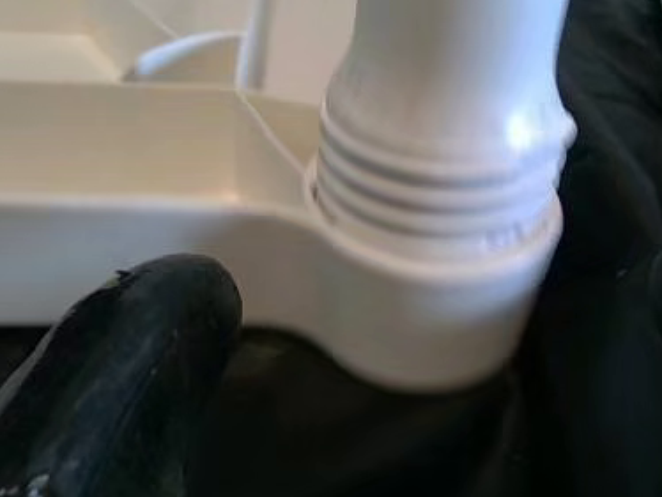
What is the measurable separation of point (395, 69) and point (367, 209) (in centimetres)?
2.4

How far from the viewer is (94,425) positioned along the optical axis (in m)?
0.06

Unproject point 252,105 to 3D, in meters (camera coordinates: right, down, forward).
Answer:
(-0.016, -0.030, 0.148)

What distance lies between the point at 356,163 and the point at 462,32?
0.03 m

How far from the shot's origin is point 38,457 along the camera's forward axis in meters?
0.06

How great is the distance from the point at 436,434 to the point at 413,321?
0.070ft

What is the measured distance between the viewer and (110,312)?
0.254 feet

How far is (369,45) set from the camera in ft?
0.39

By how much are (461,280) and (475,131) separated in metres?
0.03

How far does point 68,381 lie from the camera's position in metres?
0.07

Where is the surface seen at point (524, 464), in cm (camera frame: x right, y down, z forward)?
(3.4, 3.8, 12.7)

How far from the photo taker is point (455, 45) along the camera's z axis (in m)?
0.11

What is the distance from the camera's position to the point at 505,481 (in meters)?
0.13

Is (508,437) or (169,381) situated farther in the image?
(508,437)

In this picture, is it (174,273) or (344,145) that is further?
(344,145)

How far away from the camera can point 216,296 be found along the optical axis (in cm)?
9.2

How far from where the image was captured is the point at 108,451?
65 mm

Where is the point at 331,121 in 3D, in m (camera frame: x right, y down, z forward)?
(0.000, -0.023, 0.125)

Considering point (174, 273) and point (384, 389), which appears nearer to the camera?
point (174, 273)

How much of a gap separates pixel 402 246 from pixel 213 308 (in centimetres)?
4.4
